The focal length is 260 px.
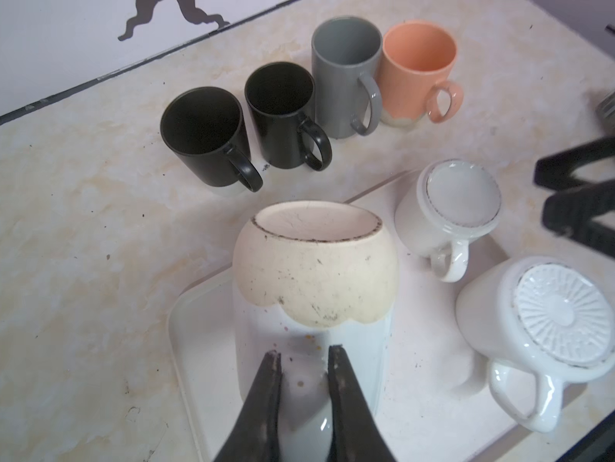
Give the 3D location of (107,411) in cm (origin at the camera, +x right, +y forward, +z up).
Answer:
(-21.0, 27.4, -17.7)

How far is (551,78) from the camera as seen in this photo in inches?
15.95

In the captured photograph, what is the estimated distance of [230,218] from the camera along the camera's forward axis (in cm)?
34.2

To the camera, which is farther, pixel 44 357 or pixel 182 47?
pixel 182 47

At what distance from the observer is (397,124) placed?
371 millimetres

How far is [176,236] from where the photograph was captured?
1.098 ft

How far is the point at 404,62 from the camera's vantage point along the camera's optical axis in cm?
36.6

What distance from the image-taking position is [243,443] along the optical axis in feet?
0.200

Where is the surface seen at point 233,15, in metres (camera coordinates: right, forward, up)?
(-0.147, 0.489, 0.397)

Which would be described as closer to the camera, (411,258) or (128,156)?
(411,258)

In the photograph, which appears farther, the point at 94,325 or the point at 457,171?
the point at 94,325

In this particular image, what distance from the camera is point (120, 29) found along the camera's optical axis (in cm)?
42.2

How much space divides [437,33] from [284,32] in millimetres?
271

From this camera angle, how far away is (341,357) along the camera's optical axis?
91mm

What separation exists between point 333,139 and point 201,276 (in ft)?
0.835

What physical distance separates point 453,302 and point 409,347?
0.235 ft

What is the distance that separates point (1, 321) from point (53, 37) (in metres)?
0.400
